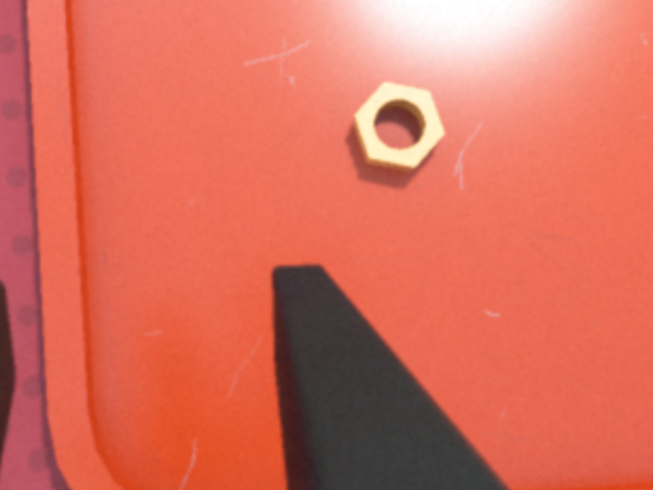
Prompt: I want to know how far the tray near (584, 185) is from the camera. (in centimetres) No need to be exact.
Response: roughly 24 centimetres

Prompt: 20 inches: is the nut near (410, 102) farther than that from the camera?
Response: no

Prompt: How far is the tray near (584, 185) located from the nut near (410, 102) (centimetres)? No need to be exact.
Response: roughly 4 centimetres

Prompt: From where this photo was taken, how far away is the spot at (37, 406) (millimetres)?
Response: roughly 238 millimetres

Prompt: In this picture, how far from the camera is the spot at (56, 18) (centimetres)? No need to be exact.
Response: roughly 23 centimetres

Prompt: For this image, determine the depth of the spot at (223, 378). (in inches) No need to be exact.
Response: roughly 9 inches

